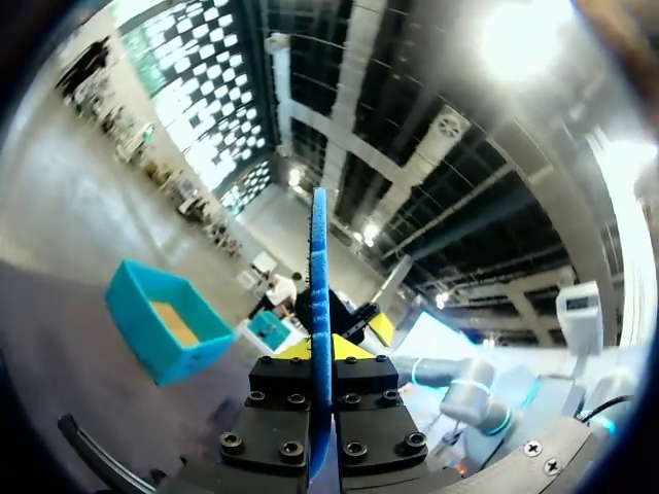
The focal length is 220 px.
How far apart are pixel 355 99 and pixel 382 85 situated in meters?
0.891

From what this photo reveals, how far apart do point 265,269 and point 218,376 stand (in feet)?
22.405

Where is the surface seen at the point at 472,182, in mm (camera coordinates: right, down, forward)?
(3577, -1722, 4333)

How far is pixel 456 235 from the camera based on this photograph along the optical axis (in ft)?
17.472

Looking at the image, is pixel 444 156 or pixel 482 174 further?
pixel 444 156

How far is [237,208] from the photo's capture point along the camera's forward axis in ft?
25.599

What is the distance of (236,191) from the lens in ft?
25.334

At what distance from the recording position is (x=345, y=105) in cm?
510.5

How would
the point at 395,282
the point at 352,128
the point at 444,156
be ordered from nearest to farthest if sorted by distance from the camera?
the point at 444,156 < the point at 352,128 < the point at 395,282

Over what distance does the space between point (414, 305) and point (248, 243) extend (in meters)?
6.625

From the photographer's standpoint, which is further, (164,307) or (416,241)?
(416,241)

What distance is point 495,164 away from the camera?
11.658ft

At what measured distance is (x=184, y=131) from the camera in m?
5.475

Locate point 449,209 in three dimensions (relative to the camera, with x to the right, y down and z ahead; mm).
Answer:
(3336, -1171, 5223)

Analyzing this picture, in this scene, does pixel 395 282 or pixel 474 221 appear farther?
pixel 395 282

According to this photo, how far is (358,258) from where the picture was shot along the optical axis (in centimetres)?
824.7

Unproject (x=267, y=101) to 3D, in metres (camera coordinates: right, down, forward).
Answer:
(-2.222, -5.564, 6.410)

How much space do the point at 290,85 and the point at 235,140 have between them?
304.6cm

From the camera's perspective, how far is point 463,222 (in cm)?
509.9

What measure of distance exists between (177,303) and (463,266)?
23.689ft

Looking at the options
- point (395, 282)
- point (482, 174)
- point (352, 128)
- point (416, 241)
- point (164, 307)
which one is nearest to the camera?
point (164, 307)

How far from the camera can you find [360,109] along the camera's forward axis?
5.059 metres

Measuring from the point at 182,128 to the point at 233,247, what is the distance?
4800 mm
